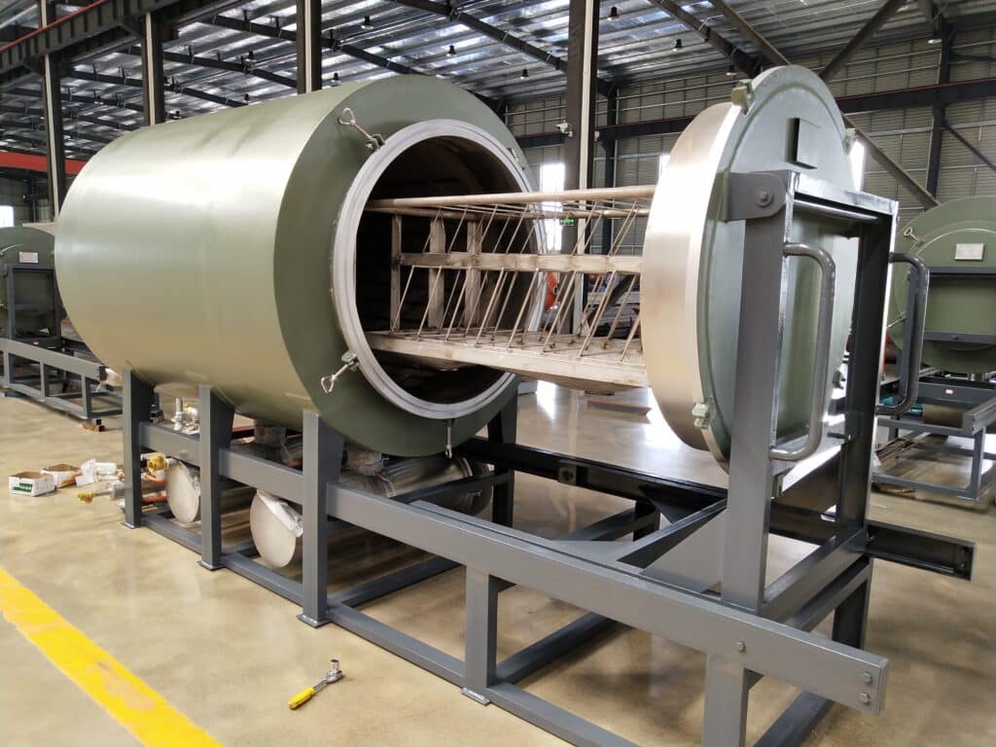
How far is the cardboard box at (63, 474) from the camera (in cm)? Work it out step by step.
Opposite edges: (41, 470), (79, 471)
Actual size ≈ 23.3 cm
Size in the image = √((79 - 41)² + (471 - 470)²) = 38 px
Focal length ≈ 860 px
Depth = focal length · actual size / size in the image = 860 · 23.3 / 38 = 527.3 cm
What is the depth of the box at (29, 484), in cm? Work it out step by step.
Opposite edges: (8, 484), (55, 484)
Actual size ≈ 28.3 cm
Size in the image = 55 - 8 = 47 px
Depth = focal length · actual size / size in the image = 860 · 28.3 / 47 = 517.8 cm
